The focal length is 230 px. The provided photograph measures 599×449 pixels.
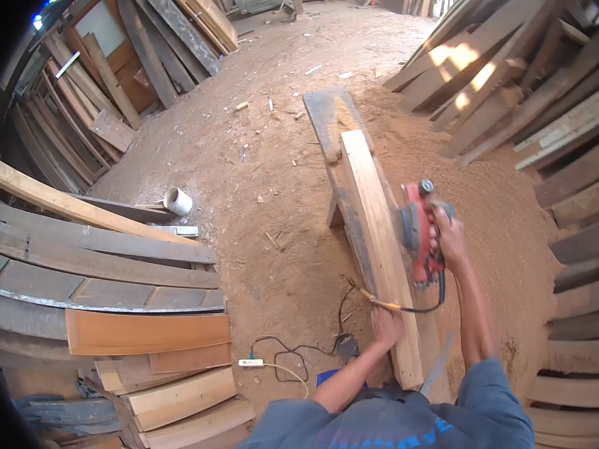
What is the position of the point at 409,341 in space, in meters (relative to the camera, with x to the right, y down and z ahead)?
(0.282, 0.309, 0.501)

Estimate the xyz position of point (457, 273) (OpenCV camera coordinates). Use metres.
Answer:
(0.318, 0.100, 0.381)

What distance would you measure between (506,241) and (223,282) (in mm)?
1634

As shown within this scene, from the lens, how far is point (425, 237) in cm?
48.2

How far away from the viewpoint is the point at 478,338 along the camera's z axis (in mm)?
296

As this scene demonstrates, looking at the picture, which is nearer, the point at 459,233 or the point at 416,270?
the point at 459,233

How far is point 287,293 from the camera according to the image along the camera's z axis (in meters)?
1.397

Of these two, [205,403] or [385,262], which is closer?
[385,262]

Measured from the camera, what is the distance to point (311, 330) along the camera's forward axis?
1290 millimetres

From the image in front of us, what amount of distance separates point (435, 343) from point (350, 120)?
861 mm

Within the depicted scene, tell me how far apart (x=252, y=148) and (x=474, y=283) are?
1764mm

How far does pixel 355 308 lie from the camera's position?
4.163 feet

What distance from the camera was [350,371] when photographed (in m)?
0.421

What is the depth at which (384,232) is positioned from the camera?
60.2 cm

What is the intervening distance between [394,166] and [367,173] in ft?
2.999

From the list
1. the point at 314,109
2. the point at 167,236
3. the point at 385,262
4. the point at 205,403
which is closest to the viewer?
the point at 385,262

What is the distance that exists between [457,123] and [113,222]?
188.7cm

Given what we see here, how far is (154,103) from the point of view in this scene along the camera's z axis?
2.258 metres

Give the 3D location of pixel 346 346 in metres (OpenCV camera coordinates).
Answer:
(0.266, 0.715, 1.200)

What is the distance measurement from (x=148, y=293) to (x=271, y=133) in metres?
1.469

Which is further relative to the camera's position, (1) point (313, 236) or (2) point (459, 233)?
(1) point (313, 236)

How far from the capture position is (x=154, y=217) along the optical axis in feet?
5.149

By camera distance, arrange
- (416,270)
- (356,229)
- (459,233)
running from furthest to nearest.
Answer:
1. (356,229)
2. (416,270)
3. (459,233)
